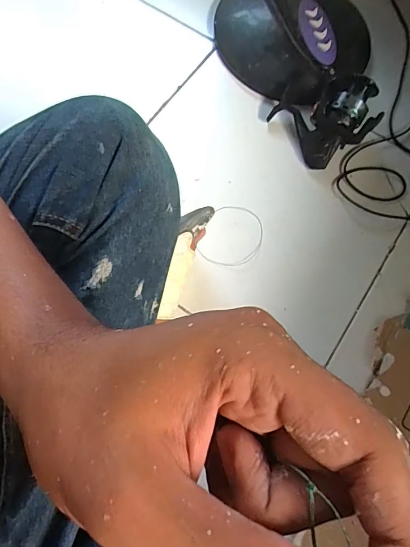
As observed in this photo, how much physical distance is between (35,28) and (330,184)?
26.78 inches

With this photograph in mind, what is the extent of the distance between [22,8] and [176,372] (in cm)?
89.9

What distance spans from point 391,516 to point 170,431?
0.062 meters

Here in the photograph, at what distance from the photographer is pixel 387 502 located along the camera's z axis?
9.9 centimetres

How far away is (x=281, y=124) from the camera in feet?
1.969

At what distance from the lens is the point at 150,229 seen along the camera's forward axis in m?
0.317

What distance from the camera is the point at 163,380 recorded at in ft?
0.384

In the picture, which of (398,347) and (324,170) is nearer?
(398,347)

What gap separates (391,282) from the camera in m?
0.536

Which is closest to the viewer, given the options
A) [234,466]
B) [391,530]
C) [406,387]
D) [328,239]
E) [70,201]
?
[391,530]

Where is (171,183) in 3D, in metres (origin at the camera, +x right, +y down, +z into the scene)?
(-0.029, -0.078, 0.339)

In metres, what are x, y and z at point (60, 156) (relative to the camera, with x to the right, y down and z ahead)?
(-0.108, -0.087, 0.291)

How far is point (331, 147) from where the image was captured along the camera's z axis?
56.5 centimetres

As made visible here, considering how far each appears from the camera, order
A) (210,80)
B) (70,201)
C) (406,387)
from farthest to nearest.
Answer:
1. (210,80)
2. (406,387)
3. (70,201)

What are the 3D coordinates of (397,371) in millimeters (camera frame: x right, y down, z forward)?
(245, 124, 497)

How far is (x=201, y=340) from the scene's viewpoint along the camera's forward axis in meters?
0.119

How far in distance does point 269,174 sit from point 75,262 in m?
0.375

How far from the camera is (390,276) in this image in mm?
538

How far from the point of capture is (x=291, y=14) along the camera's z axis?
58.9 centimetres

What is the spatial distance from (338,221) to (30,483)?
480 mm

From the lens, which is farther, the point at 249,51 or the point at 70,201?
the point at 249,51

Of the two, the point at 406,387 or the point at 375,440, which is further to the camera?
the point at 406,387

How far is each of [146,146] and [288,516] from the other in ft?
0.919
